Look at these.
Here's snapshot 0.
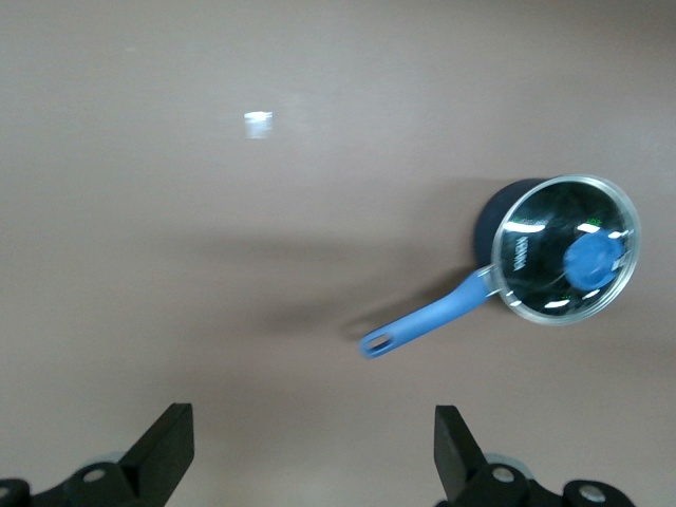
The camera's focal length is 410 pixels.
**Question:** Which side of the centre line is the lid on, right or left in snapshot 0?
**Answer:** Right

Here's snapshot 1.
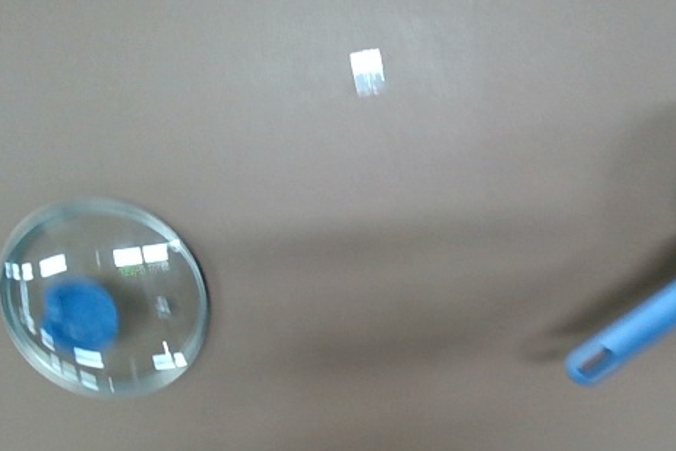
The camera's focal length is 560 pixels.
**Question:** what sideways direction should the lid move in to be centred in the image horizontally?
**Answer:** Right

